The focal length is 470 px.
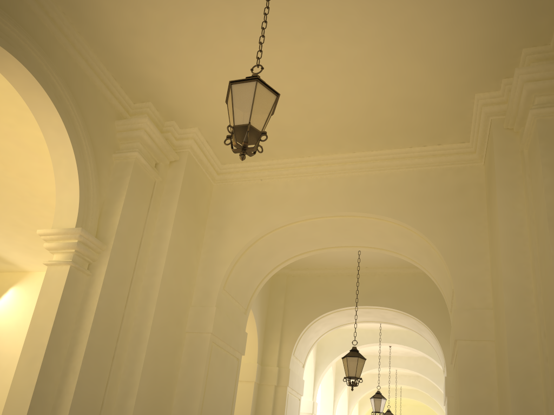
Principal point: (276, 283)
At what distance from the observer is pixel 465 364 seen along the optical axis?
6.15 m

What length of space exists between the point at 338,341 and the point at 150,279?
11.0 meters

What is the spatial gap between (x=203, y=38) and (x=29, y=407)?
15.9ft

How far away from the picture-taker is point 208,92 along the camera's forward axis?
6753 millimetres

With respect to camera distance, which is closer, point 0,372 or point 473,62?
point 473,62

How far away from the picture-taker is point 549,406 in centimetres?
463

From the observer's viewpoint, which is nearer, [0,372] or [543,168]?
[543,168]

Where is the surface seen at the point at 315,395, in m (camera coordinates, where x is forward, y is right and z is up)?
(16.49, 1.35, -3.91)

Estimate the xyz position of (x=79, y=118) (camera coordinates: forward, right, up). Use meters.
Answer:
(6.12, -2.55, 2.12)

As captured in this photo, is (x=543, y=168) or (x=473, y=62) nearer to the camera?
(x=543, y=168)

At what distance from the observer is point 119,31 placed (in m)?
5.92

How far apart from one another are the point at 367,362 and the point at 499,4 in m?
16.4

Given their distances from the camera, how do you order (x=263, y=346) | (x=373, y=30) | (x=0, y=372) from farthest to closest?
(x=0, y=372) → (x=263, y=346) → (x=373, y=30)

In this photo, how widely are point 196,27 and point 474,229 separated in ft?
15.1

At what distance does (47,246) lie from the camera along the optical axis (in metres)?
6.04

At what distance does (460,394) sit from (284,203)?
13.2ft

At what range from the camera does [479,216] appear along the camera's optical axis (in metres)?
6.85

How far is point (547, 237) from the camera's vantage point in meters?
4.79

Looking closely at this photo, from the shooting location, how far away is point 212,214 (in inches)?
325

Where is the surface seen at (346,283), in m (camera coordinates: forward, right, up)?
(11.92, 1.75, -0.02)

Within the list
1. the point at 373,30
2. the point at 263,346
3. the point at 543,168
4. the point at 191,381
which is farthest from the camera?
the point at 263,346

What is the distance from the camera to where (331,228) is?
8.07 meters

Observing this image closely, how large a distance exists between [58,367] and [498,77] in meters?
6.51
